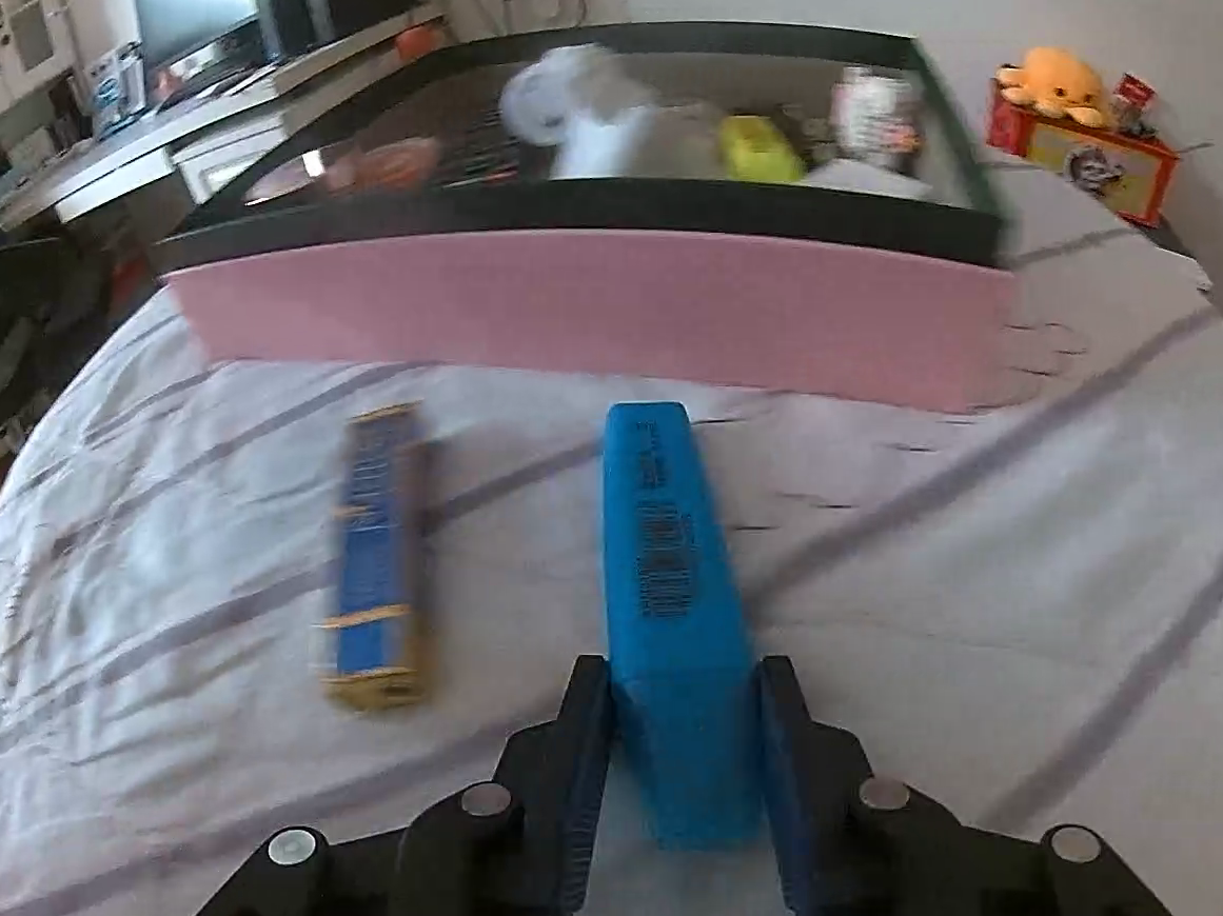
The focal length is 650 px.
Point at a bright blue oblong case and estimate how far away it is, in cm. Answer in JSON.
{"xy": [665, 531], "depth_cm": 12.9}
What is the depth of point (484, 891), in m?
0.063
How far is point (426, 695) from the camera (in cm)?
12.3
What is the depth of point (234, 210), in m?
0.195
